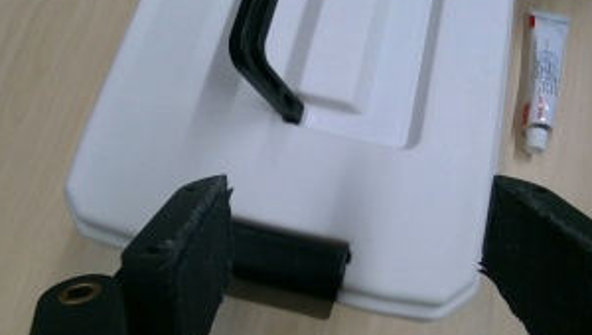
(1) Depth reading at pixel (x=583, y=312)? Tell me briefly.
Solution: From the lens, pixel (x=583, y=312) is about 3 inches away.
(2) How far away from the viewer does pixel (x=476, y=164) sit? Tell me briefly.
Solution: Relative to the camera, pixel (x=476, y=164) sits at a depth of 7 inches.
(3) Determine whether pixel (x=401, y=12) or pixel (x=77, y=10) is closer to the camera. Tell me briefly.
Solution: Between pixel (x=401, y=12) and pixel (x=77, y=10), the one more in the foreground is pixel (x=401, y=12).
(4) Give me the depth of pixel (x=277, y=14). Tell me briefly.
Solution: Pixel (x=277, y=14) appears at a camera distance of 8 inches.
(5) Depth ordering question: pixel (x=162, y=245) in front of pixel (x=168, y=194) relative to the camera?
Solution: Yep
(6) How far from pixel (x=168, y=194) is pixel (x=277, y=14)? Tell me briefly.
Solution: From pixel (x=277, y=14) to pixel (x=168, y=194) it is 4 inches.
